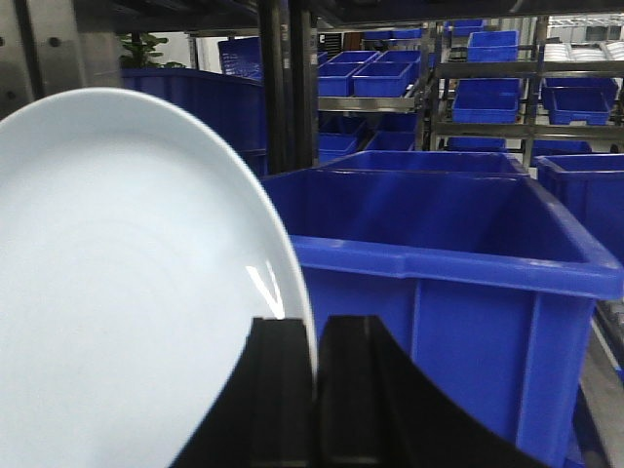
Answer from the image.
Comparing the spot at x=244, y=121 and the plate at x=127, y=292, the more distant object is the spot at x=244, y=121.
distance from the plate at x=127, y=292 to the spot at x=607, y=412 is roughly 401 mm
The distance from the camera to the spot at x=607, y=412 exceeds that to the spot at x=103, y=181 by 235 mm.
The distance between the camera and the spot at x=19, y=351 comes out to 165 mm.
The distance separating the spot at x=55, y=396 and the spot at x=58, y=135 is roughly 85 mm.
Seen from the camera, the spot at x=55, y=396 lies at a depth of 161 mm.
